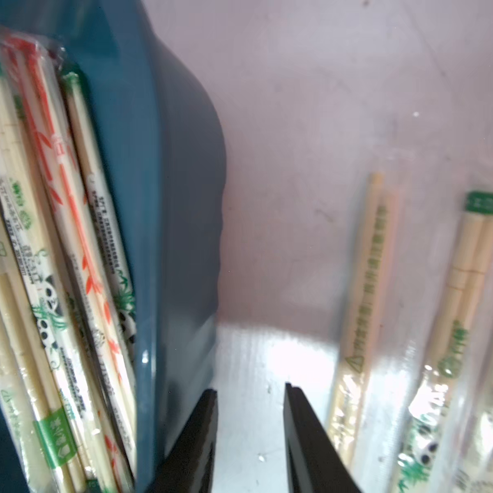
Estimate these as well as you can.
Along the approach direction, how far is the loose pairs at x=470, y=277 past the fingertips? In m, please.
0.018 m
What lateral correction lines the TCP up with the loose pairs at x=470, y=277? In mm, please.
Right 73 mm
